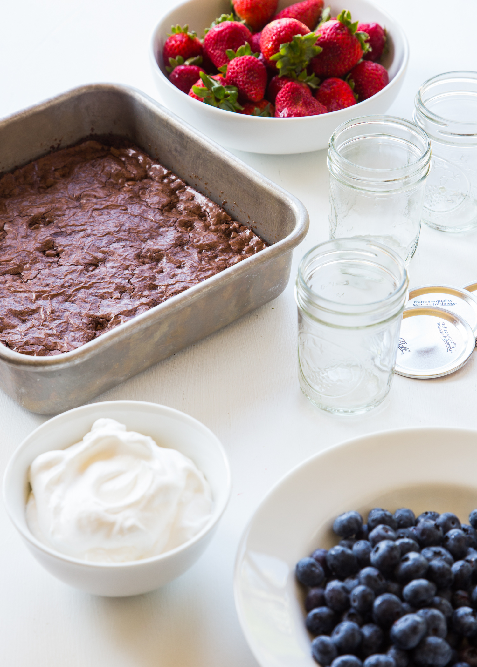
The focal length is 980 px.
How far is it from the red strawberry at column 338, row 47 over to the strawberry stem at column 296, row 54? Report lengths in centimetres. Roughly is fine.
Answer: 4 centimetres
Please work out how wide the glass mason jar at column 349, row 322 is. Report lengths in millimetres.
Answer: 65 millimetres
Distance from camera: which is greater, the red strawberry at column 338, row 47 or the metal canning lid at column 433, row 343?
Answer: The red strawberry
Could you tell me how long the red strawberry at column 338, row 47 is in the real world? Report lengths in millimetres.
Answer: 55 millimetres
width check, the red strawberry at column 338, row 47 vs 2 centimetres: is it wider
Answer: Yes
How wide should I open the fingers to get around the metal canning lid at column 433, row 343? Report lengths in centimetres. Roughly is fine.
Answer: 6 centimetres
